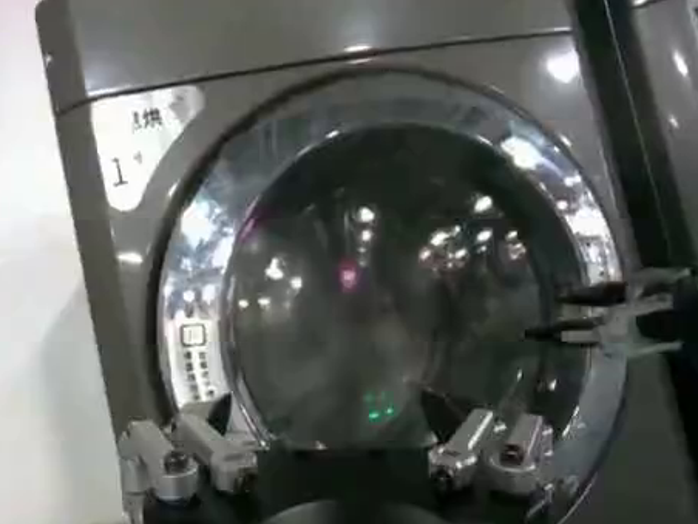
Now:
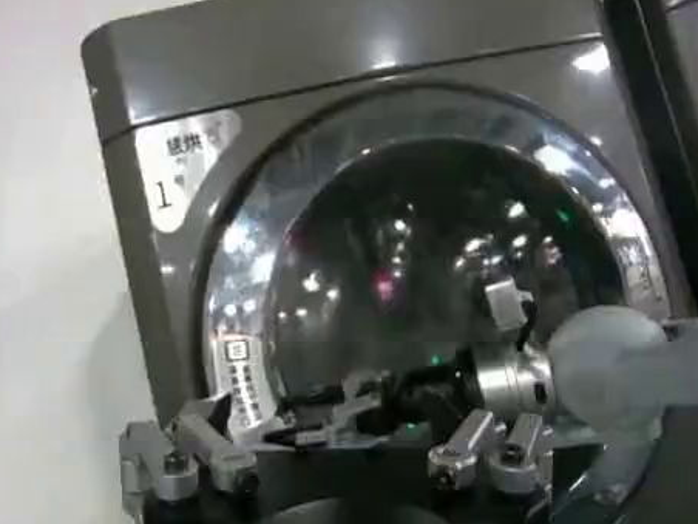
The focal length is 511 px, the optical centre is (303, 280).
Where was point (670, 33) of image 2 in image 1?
[635, 31]
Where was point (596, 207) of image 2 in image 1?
[562, 205]
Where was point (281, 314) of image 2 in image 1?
[242, 302]
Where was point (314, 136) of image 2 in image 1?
[280, 117]
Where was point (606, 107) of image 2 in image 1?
[574, 103]
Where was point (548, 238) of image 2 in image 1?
[513, 233]
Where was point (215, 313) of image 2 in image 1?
[171, 297]
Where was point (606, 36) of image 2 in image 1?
[575, 33]
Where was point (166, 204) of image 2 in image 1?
[122, 182]
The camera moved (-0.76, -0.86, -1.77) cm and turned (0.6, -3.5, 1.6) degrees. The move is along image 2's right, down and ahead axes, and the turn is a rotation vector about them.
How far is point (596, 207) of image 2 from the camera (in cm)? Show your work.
In image 1: (562, 205)
Lens distortion: small
Without the rotation = (562, 205) rotated by (-0.6, 3.5, -1.6) degrees = (600, 200)
Shift in y = 200 - 207 = -7 px, too small to triangulate
Depth ≈ 58.2 cm
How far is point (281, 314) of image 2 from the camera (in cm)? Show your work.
In image 1: (242, 302)
Lens distortion: small
Without the rotation = (242, 302) rotated by (-0.6, 3.5, -1.6) degrees = (274, 308)
Shift in x = 274 - 281 = -7 px, too small to triangulate
Depth ≈ 55.1 cm
